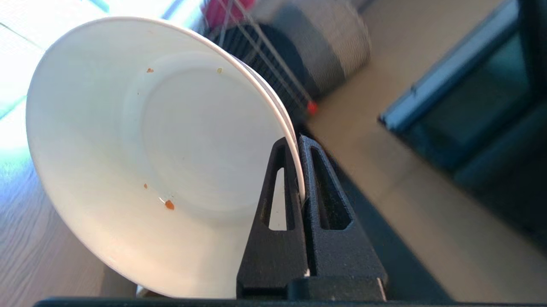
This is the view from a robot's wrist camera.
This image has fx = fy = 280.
Point 331,137 from point 268,36, distance, in centimeters? A rough figure will do. Say it as you would aloud.
=> forty-two centimetres
What depth does the camera see point 268,36 at, in centimeters? A rough figure will do. Say it as you would aloud.
=> eighty-seven centimetres
Estimate the distance that separates point 131,128 and point 304,76. (Unit: centimeters) A rough figure will do. Say it as you would aloud.
=> eighty-six centimetres
Which has the lower depth value, point 186,182 or point 243,32?
=> point 186,182
How far from point 186,182 is point 377,16, in centimeters? A rough figure will do. Say it as you would aloud.
=> one hundred twenty-three centimetres
